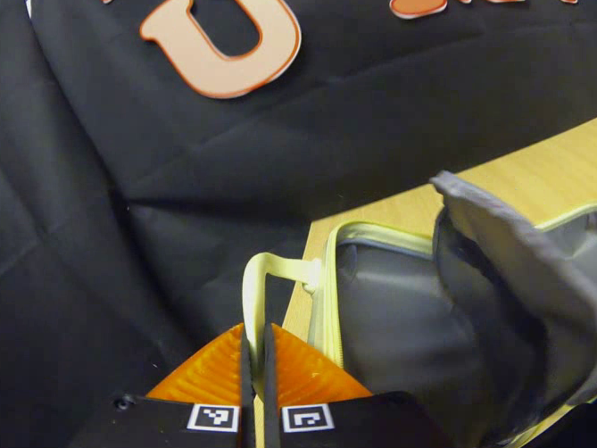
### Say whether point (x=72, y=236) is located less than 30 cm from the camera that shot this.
No

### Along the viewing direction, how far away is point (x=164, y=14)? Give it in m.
0.392 m

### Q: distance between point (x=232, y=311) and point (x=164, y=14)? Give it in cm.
88.0 cm

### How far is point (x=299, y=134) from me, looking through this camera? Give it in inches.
22.3 in

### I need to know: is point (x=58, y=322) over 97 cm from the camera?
No

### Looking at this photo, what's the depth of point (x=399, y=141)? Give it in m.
0.558 m

